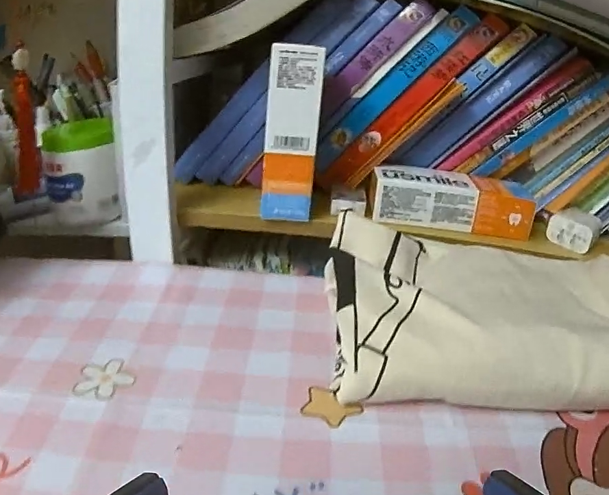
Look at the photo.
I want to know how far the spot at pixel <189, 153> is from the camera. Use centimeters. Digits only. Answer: 48.5
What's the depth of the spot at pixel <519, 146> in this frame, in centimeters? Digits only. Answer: 44.7
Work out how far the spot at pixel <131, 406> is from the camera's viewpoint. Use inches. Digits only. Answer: 10.6
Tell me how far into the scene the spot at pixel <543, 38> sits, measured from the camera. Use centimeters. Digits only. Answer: 41.1
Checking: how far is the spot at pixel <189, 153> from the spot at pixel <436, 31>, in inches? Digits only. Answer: 10.1
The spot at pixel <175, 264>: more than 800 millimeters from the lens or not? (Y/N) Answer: N.
